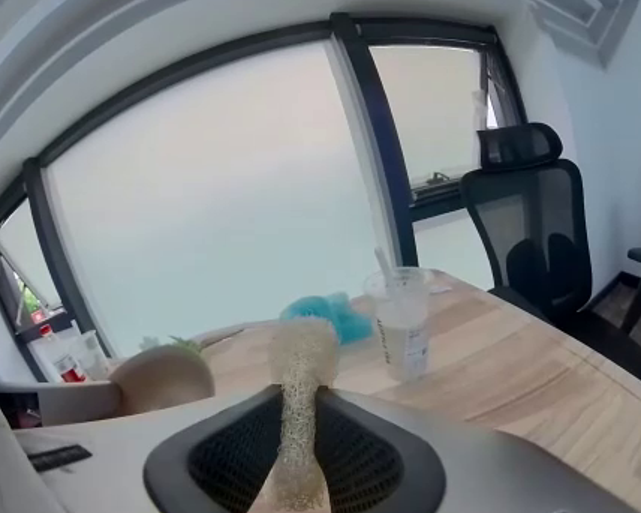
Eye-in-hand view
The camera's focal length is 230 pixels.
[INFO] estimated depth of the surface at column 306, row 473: 8.4 centimeters
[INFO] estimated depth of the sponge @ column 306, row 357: 10.5 centimeters
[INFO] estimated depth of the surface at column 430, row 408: 24.1 centimeters
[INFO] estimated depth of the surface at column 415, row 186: 105.2 centimeters
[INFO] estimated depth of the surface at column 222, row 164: 82.3 centimeters
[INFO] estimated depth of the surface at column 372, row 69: 73.6 centimeters
